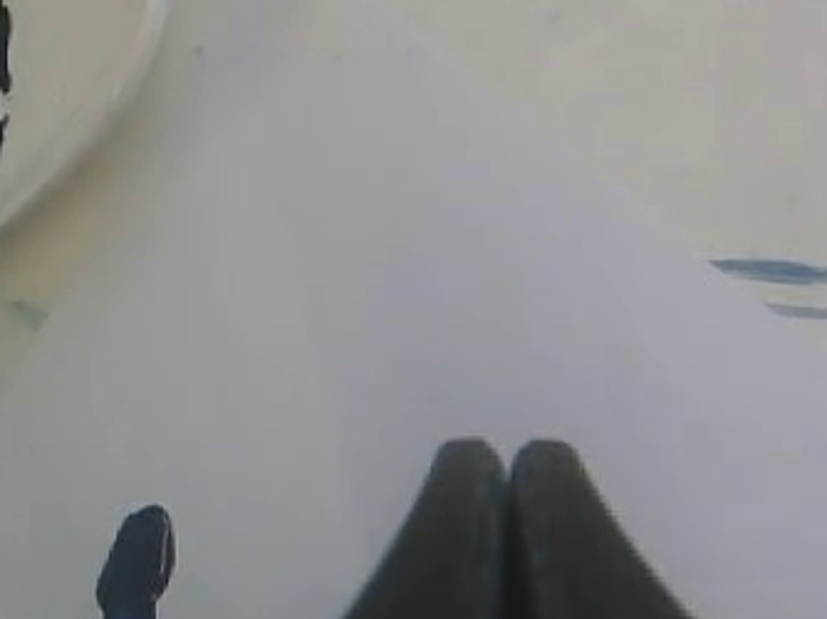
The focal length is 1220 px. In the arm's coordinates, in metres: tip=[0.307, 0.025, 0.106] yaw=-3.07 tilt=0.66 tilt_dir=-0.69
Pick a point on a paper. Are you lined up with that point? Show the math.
Paper: pixel (367, 271)
Going straight down, the gripper lands at: (759, 456)
Gap right in the picture ~ -0.079 m
Gap up in the picture ~ 0.030 m
Picture right, in the arm's axes = (cos(yaw), sin(yaw)) = (cos(-3.07), sin(-3.07)) = (-0.997, -0.072)
Picture up, in the arm's axes = (-sin(yaw), cos(yaw)) = (0.072, -0.997)
Move = gap right * picture right + gap up * picture up = -0.079 * (-0.997, -0.072) + 0.030 * (0.072, -0.997) = (0.081, -0.024) m
Target = tip + move = (0.307, 0.025) + (0.081, -0.024) = (0.388, 0.001) m
Length of the move = sqrt(0.081**2 + (-0.024)**2) = 0.084 m
Lined up (within 0.02 m)? 0.084 >= 0.02, so no
